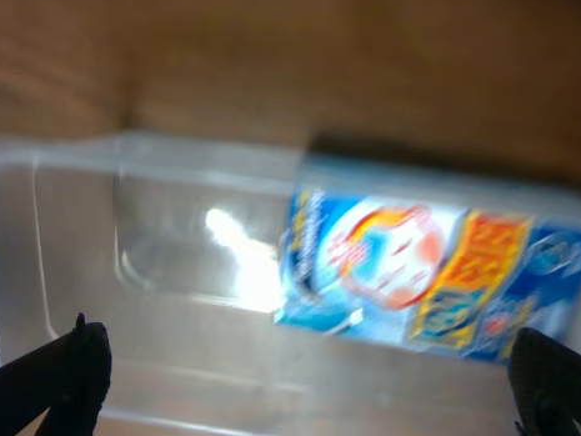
left or right to line up w/ the container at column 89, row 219? Answer in a sentence.
=> I'd say left.
Camera-to-container range? Answer in a sentence.
=> It's roughly 27.6 cm from the lens.
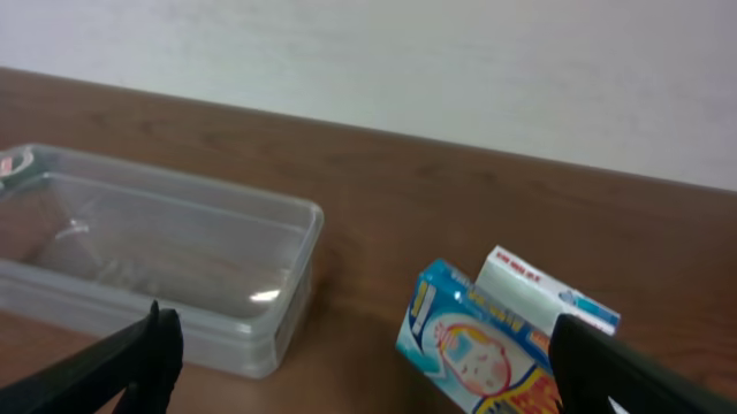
left or right to line up w/ the container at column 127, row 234? Answer in a sentence.
=> I'd say left.
Camera-to-container range? Answer in a sentence.
=> It's roughly 40.9 cm from the lens.
